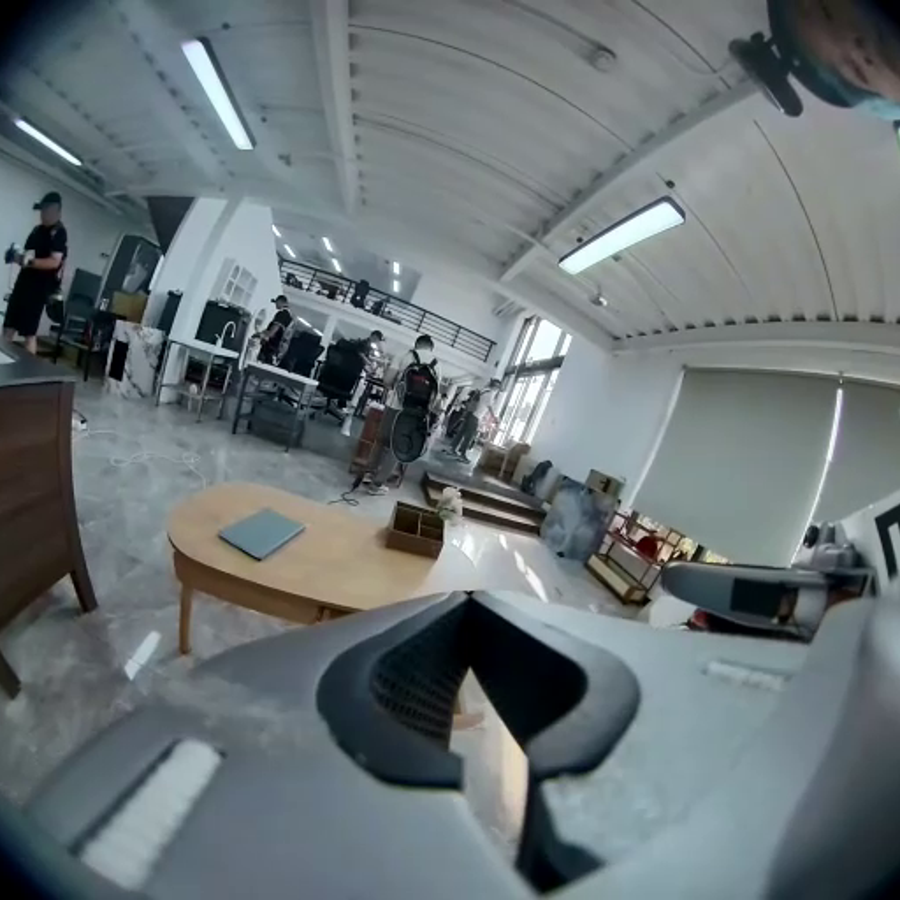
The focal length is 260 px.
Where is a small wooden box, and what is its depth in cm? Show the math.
Position in the image: (415, 526)
Edges: (391, 524), (443, 538)
Size in the image = √((443 − 391)² + (538 − 524)²) = 54 px
Physical size ≈ 20.0 cm
Distance from the camera = focal length × physical size / size in the image = 260 × 20.0 / 54 = 96.3 cm
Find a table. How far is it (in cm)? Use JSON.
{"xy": [303, 566], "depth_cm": 58.3}
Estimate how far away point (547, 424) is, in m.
4.17
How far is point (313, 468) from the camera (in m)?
2.34
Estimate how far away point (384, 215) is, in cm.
225.5
